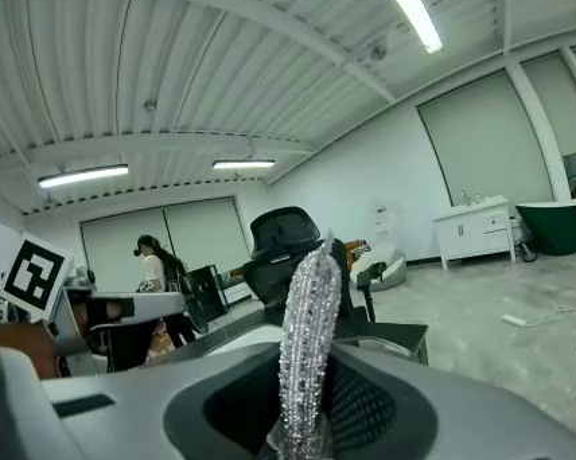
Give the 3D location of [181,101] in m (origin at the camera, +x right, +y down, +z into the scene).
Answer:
(-1.244, -1.478, 2.033)

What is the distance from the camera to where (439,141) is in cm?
257.9

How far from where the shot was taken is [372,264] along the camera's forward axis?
3021 millimetres

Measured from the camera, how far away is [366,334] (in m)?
0.452

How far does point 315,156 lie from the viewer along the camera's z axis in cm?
440.5

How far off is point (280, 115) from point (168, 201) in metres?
2.981

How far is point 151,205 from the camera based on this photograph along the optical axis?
3966mm

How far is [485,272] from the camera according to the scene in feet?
5.722

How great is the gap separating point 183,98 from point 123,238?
10.350 ft

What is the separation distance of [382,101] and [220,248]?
179.12 inches

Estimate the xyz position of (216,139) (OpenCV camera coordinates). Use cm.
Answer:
(-112.4, -140.7, 298.7)

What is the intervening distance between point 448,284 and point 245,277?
7.569ft

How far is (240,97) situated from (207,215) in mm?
3055

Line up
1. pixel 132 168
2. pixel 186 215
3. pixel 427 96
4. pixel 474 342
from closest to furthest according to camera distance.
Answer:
1. pixel 474 342
2. pixel 427 96
3. pixel 132 168
4. pixel 186 215

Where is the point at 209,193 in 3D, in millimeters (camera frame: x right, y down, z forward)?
(-1886, -893, 4756)

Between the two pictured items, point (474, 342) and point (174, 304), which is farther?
point (474, 342)

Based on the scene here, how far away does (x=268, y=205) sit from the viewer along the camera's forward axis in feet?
18.135

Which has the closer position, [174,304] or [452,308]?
[174,304]

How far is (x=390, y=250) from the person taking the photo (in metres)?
2.886

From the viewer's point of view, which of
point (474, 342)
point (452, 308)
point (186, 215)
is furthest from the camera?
point (186, 215)

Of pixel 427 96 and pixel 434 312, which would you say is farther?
pixel 427 96

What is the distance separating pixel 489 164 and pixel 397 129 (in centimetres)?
157.4

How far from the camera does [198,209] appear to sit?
4.666 metres
